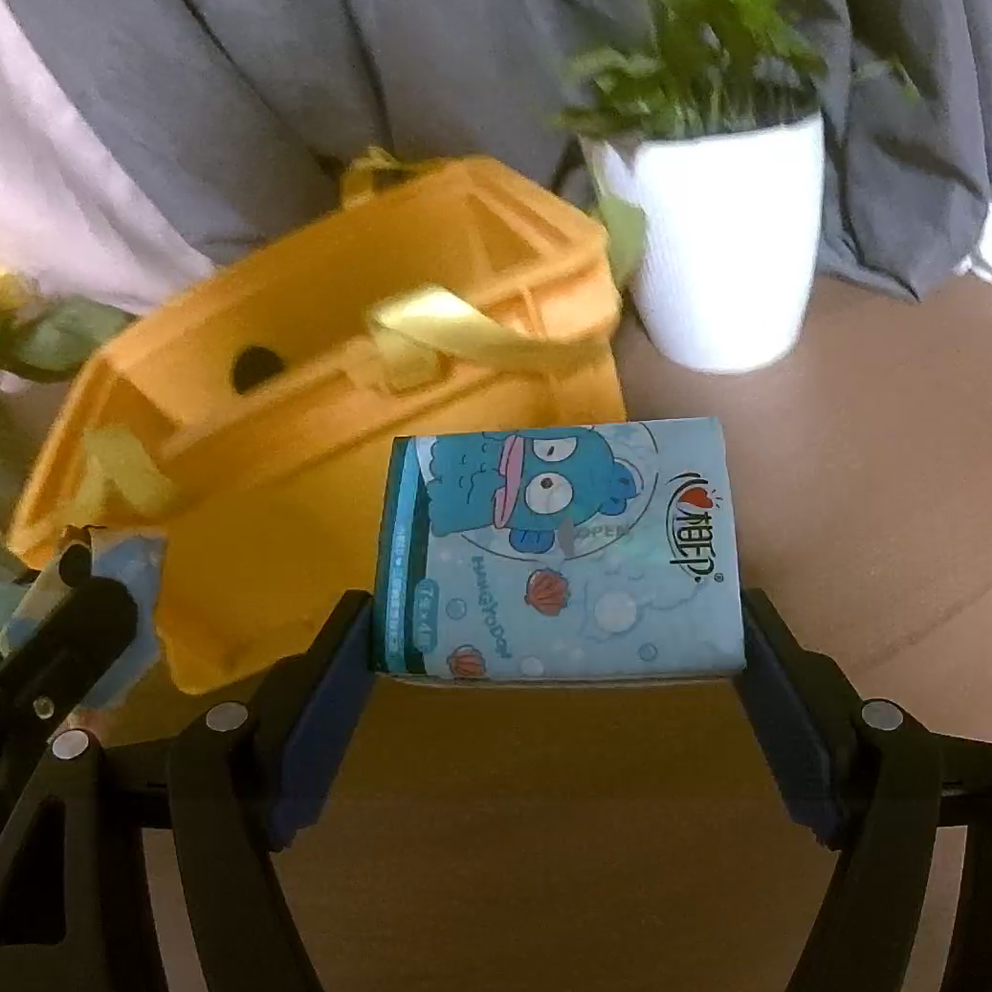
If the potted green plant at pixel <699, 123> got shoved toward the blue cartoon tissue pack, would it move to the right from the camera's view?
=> no
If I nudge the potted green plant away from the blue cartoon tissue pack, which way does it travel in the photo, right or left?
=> right
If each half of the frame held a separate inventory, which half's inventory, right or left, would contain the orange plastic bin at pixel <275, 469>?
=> left
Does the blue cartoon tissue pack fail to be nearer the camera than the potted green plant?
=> no
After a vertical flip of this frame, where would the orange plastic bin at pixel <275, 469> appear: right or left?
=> left
